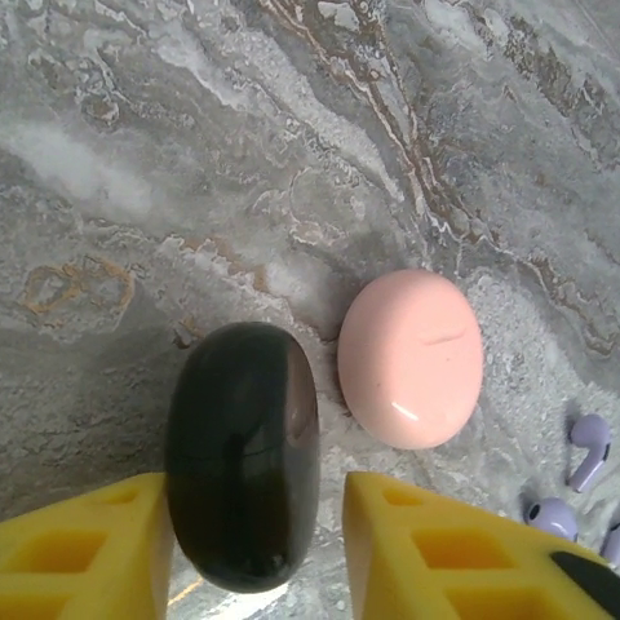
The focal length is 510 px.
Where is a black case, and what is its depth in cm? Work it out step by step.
Location: (243, 454)
Opposite edges: (242, 323), (242, 592)
Apparent span = 592 - 323 = 269 px
Real span: about 4.5 cm
Depth = focal length * real span / apparent span = 510 * 4.5 / 269 = 8.5 cm
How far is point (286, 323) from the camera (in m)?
0.132
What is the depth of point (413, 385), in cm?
13.1
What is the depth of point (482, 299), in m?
0.186
